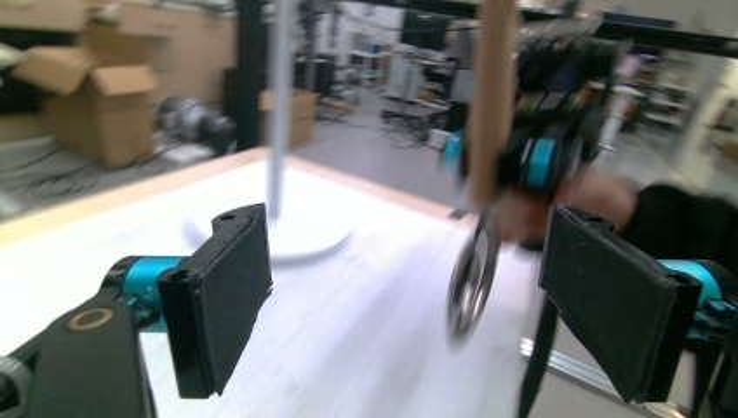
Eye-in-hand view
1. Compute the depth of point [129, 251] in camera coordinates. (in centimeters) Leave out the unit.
40.7
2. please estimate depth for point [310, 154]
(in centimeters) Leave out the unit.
272.3
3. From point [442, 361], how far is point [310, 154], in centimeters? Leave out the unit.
248.9
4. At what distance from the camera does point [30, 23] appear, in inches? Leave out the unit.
75.5
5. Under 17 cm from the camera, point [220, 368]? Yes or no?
Yes
